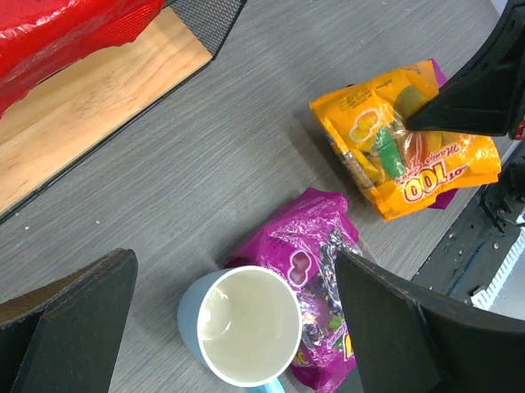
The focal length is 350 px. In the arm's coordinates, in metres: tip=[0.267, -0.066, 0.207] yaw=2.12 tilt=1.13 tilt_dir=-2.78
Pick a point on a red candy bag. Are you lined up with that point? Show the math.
Red candy bag: pixel (38, 40)
Where the gripper would land if it went straight down: (159, 275)
Gap right in the image ≈ -0.078 m
Gap up in the image ≈ 0.063 m
Image right, in the arm's axes = (cos(yaw), sin(yaw)) = (cos(2.12), sin(2.12)) = (-0.522, 0.853)
Image up, in the arm's axes = (-sin(yaw), cos(yaw)) = (-0.853, -0.522)
Move = gap right × image right + gap up × image up = -0.078 × (-0.522, 0.853) + 0.063 × (-0.853, -0.522) = (-0.013, -0.099) m
Target = tip + move = (0.267, -0.066) + (-0.013, -0.099) = (0.254, -0.165) m
Length of the move = √((-0.013)² + (-0.099)²) = 0.100 m
Lined up (within 0.02 m)? 0.100 ≥ 0.02, so no
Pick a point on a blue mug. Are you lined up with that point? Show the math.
Blue mug: pixel (246, 330)
Where the gripper would land if it went straight down: (159, 275)
Gap right in the image ≈ 0.070 m
Gap up in the image ≈ -0.048 m
Image right, in the arm's axes = (cos(yaw), sin(yaw)) = (cos(2.12), sin(2.12)) = (-0.522, 0.853)
Image up, in the arm's axes = (-sin(yaw), cos(yaw)) = (-0.853, -0.522)
Move = gap right × image right + gap up × image up = 0.070 × (-0.522, 0.853) + (-0.048) × (-0.853, -0.522) = (0.004, 0.085) m
Target = tip + move = (0.267, -0.066) + (0.004, 0.085) = (0.271, 0.019) m
Length of the move = √(0.004² + 0.085²) = 0.085 m
Lined up (within 0.02 m)? 0.085 ≥ 0.02, so no
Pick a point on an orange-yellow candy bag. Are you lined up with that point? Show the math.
Orange-yellow candy bag: pixel (401, 151)
Where the gripper would land if it went straight down: (159, 275)
Gap right in the image ≈ 0.214 m
Gap up in the image ≈ 0.119 m
Image right, in the arm's axes = (cos(yaw), sin(yaw)) = (cos(2.12), sin(2.12)) = (-0.522, 0.853)
Image up, in the arm's axes = (-sin(yaw), cos(yaw)) = (-0.853, -0.522)
Move = gap right × image right + gap up × image up = 0.214 × (-0.522, 0.853) + 0.119 × (-0.853, -0.522) = (-0.213, 0.120) m
Target = tip + move = (0.267, -0.066) + (-0.213, 0.120) = (0.054, 0.054) m
Length of the move = √((-0.213)² + 0.120²) = 0.244 m
Lined up (within 0.02 m)? 0.244 ≥ 0.02, so no
